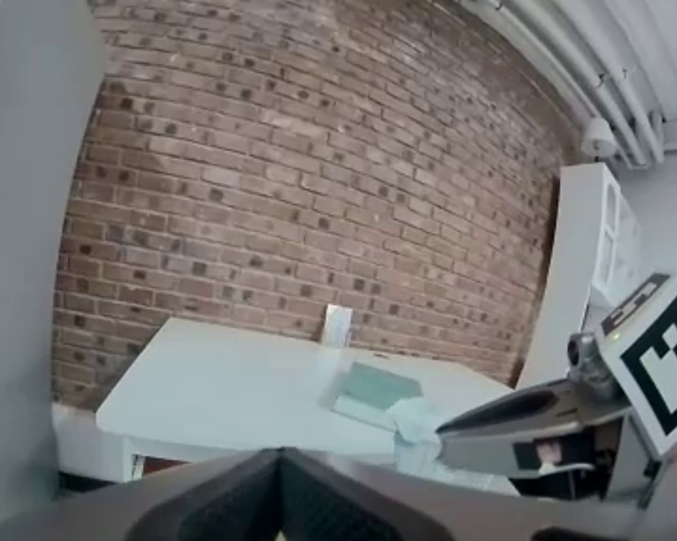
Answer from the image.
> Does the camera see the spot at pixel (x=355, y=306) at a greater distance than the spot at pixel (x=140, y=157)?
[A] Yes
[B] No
A
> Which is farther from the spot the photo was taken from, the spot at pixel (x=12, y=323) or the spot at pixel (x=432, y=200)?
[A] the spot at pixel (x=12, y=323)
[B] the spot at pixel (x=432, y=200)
B
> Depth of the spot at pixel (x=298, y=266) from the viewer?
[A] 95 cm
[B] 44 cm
A
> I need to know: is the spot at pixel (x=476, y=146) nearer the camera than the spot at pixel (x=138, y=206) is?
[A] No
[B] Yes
A
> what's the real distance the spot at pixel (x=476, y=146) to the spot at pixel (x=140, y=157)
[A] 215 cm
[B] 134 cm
B
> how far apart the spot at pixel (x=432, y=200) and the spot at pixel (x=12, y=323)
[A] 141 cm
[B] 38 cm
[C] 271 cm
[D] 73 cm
A
